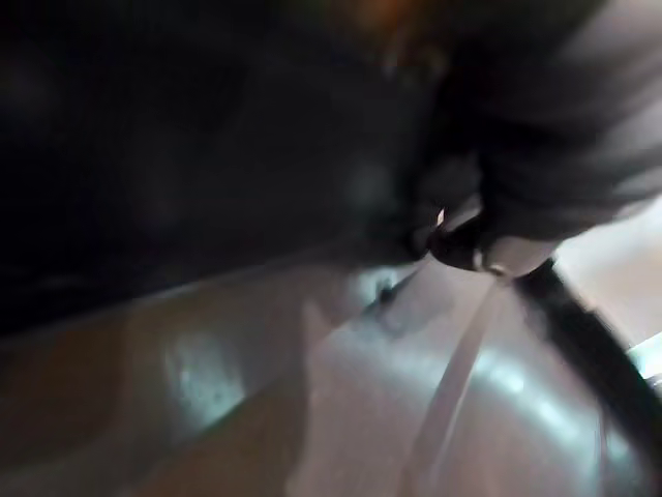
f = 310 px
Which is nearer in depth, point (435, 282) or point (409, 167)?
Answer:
Point (409, 167)
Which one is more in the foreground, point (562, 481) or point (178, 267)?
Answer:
Point (178, 267)
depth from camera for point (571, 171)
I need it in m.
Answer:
Roughly 0.052m
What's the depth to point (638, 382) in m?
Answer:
Roughly 0.165m
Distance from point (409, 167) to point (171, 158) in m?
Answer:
Roughly 0.049m
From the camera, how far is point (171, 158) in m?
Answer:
Roughly 0.045m
